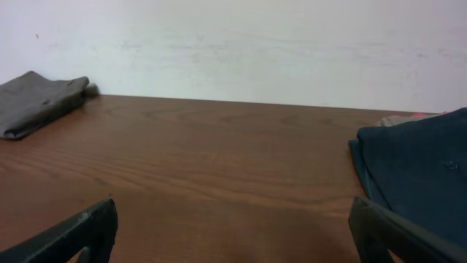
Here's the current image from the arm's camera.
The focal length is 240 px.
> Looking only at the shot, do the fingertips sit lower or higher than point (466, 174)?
Lower.
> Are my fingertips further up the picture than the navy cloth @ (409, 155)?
No.
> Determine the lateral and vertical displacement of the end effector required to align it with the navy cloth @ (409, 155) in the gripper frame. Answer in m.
0.268m right / 0.111m down.
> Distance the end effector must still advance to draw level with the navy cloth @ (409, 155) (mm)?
Roughly 237mm.
